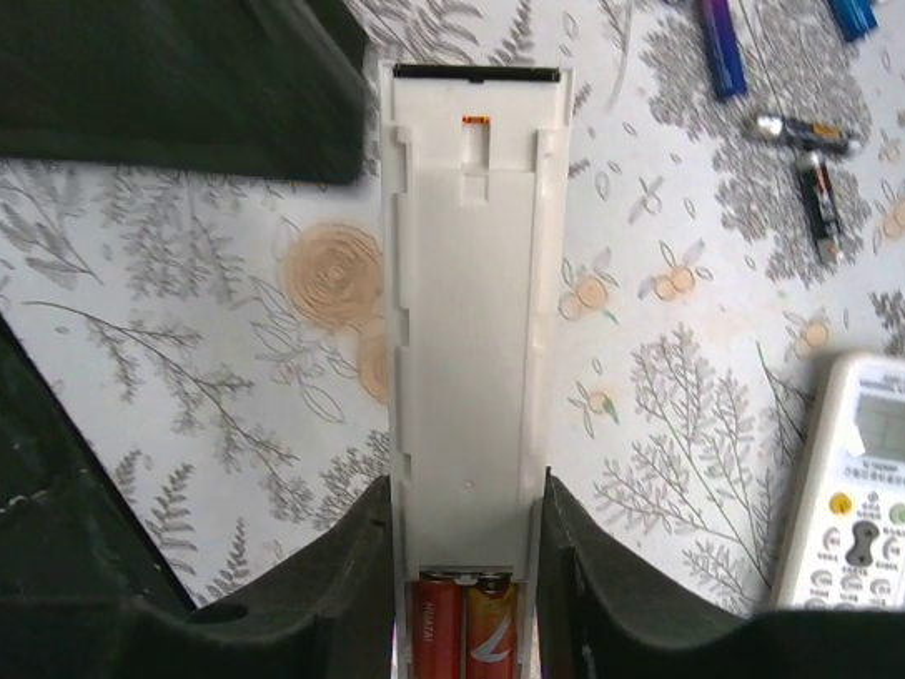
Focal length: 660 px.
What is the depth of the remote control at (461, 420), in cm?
11.8
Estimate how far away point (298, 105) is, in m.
0.083
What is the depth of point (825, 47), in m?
0.251
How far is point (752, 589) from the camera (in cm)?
27.3
